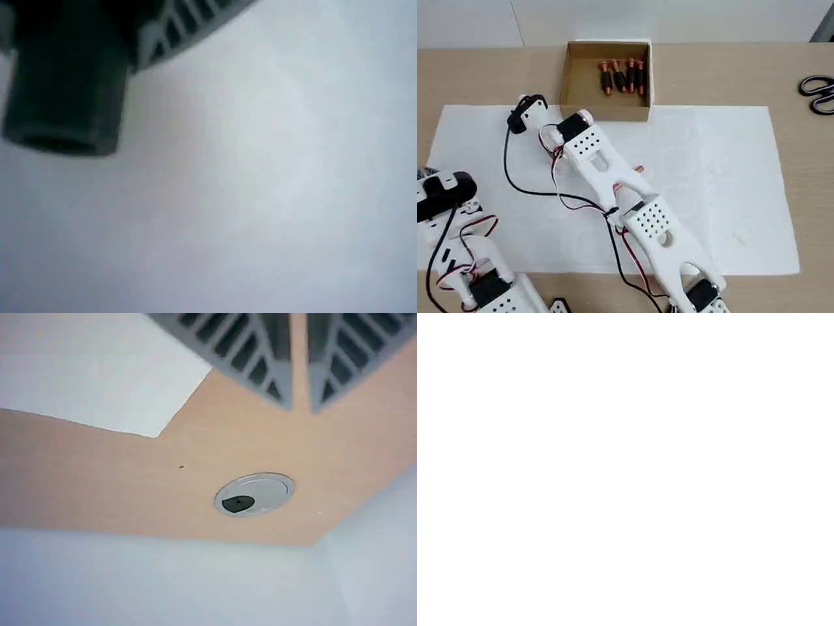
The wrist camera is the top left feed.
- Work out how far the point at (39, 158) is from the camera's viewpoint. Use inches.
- Roughly 6 in from the viewpoint.
